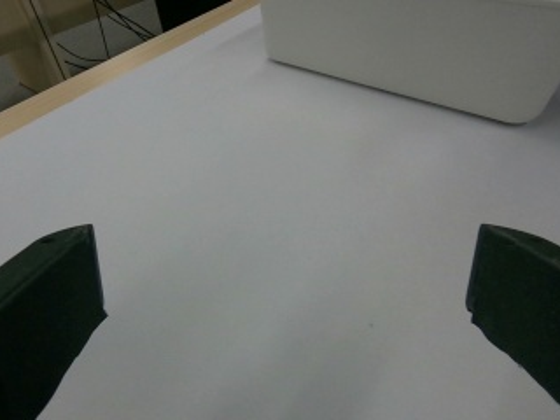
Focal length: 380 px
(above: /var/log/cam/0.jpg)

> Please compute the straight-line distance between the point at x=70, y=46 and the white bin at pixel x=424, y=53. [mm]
1743 mm.
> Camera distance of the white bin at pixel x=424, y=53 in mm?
318 mm.
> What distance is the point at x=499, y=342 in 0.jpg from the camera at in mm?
88 mm.
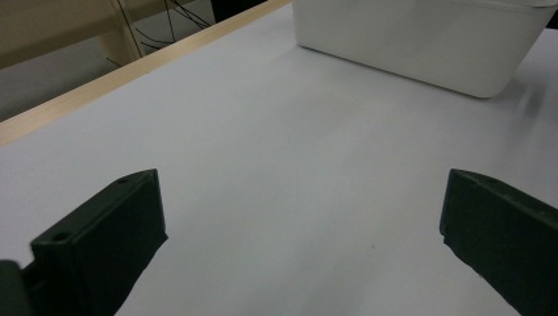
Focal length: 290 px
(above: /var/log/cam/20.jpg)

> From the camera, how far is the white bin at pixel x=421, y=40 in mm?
303 mm.
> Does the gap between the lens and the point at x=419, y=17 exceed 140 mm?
Yes.
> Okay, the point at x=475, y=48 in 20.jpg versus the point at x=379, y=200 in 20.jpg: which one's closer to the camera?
The point at x=379, y=200 in 20.jpg.
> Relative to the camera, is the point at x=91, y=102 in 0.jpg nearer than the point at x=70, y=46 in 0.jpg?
Yes.
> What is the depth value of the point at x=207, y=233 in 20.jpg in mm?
213 mm.
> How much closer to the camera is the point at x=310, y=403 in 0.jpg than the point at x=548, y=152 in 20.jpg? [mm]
79 mm.
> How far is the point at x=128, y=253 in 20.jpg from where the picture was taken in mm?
72 mm.
